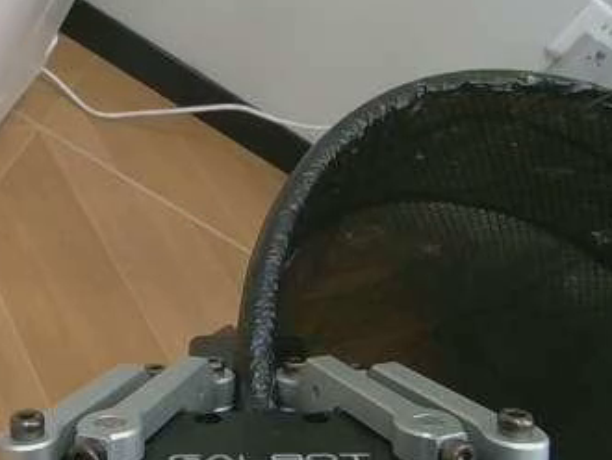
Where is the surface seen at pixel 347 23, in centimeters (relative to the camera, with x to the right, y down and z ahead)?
(5.4, -27.5, 96.7)

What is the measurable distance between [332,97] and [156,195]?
0.31 metres

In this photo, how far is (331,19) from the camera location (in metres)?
0.96

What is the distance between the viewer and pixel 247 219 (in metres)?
0.94

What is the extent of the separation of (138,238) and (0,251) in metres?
0.17

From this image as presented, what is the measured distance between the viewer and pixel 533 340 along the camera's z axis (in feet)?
1.00

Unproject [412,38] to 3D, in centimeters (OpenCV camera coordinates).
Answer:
(13.9, -25.5, 97.7)

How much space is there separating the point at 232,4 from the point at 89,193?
0.34 meters

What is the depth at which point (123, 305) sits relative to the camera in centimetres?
69.8

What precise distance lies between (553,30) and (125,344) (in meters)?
0.67

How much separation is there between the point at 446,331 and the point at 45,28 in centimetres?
46.9

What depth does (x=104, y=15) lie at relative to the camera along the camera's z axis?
960mm

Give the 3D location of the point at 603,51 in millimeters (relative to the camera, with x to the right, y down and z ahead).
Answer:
(370, -227, 958)

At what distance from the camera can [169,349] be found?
0.69 metres

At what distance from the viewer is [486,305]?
0.30 metres

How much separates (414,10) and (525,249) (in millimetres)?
722

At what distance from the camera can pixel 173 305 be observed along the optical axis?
0.74m

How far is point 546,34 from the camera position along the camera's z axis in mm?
971
